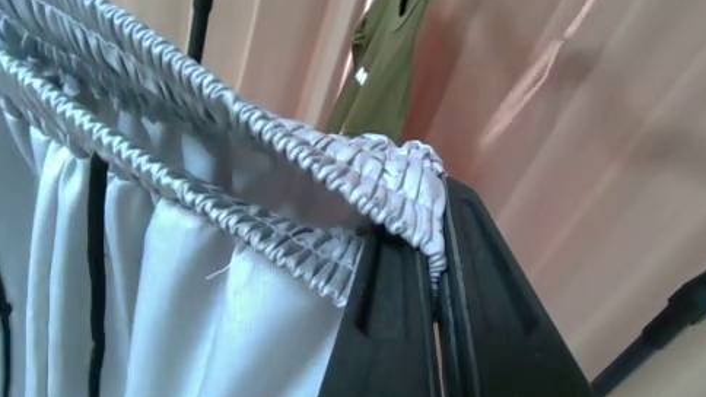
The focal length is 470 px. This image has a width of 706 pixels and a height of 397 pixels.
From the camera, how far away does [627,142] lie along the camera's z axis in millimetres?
610

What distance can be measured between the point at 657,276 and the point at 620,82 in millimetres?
307

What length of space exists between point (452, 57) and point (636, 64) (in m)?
0.244

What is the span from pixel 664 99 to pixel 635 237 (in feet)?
0.678

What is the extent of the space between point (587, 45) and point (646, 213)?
25.4cm

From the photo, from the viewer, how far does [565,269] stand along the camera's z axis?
74.3 centimetres

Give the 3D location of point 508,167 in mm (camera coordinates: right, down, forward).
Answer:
(241, -48, 713)

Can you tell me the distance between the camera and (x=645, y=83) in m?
0.570

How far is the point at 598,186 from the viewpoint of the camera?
25.80 inches

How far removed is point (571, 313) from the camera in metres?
0.773

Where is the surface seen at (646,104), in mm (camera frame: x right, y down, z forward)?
(379, -122, 579)

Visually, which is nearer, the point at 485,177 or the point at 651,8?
the point at 651,8

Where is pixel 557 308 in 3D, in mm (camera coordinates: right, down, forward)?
(355, 191, 784)

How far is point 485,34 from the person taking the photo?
64.4 centimetres

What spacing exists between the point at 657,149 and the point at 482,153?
24.2 centimetres

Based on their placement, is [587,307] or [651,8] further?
[587,307]

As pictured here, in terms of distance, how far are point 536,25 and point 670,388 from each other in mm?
653

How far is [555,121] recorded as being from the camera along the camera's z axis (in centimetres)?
64.8

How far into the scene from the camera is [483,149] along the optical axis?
72.2 centimetres

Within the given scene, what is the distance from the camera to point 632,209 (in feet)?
2.120
